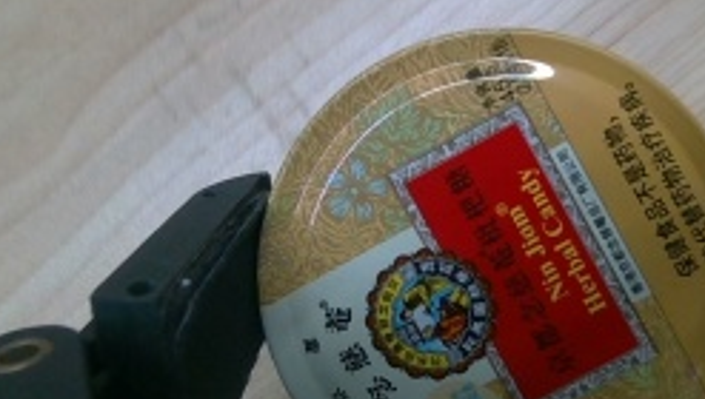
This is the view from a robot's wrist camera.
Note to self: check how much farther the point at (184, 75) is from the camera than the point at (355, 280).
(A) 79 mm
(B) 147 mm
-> (A)
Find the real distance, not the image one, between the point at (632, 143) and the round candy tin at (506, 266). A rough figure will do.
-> 23 mm
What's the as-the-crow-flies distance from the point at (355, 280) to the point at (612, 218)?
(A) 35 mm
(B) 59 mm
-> (A)
